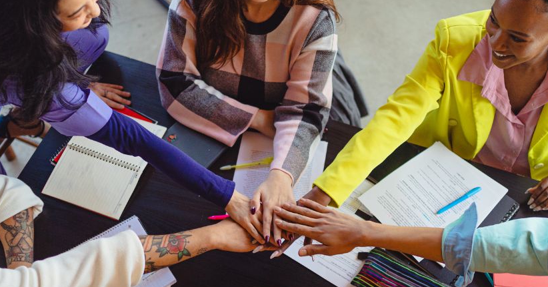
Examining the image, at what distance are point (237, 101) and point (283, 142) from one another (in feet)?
0.72

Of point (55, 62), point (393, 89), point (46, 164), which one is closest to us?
point (55, 62)

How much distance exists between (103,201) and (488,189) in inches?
39.8

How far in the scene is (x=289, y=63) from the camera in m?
1.81

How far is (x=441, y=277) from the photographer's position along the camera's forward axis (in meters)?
1.47

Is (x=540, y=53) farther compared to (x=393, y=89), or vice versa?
(x=393, y=89)

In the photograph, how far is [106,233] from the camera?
5.10 ft

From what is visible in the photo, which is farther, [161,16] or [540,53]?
[161,16]

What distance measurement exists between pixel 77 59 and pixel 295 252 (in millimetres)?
744

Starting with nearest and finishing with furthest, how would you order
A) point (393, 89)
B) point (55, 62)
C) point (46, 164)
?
point (55, 62) < point (46, 164) < point (393, 89)

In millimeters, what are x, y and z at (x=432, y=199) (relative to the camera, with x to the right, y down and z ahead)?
(413, 147, 1585)

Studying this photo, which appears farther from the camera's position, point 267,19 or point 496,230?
point 267,19

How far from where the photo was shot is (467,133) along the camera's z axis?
1.78 m

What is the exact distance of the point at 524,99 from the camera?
1699 mm

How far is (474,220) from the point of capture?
4.65 feet

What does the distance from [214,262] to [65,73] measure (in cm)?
58

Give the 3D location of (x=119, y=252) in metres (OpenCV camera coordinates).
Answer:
(-0.35, 0.24, 1.37)

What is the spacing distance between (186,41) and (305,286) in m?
0.79

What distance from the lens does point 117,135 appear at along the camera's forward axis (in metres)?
1.61

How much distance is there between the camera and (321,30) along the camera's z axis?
1.75 meters

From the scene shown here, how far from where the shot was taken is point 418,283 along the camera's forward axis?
4.72ft

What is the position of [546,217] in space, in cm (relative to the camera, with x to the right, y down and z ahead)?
(69, 19, 154)

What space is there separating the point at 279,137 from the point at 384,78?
1464mm
